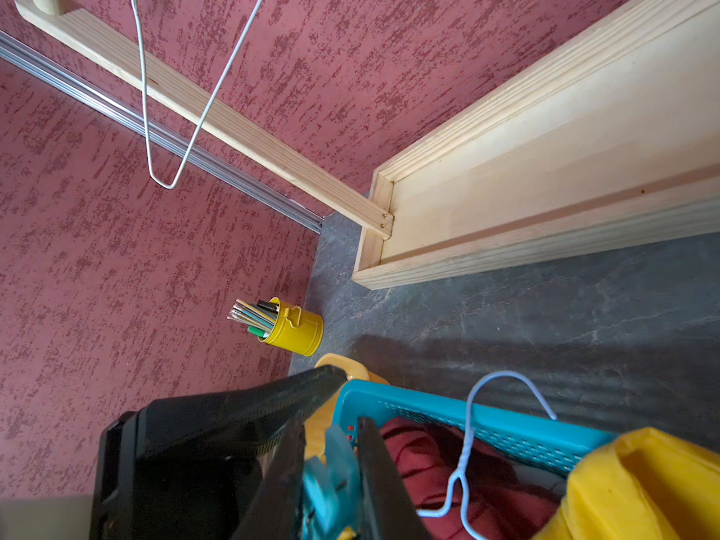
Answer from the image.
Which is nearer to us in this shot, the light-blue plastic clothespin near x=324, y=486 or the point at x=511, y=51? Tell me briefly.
The light-blue plastic clothespin near x=324, y=486 is nearer.
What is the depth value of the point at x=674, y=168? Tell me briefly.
Roughly 0.306 meters from the viewpoint.
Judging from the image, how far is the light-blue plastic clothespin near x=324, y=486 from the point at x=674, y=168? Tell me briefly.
I'd say 0.396 meters.
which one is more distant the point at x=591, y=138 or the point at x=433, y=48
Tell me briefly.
The point at x=433, y=48 is farther.
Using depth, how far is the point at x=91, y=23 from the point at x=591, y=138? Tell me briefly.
Looks like 0.598 meters.
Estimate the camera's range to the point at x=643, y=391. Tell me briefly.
Its depth is about 0.273 meters.
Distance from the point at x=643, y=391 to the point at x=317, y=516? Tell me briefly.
Straight line: 0.311 meters.
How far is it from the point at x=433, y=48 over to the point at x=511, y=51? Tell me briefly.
That's roughly 0.109 meters.
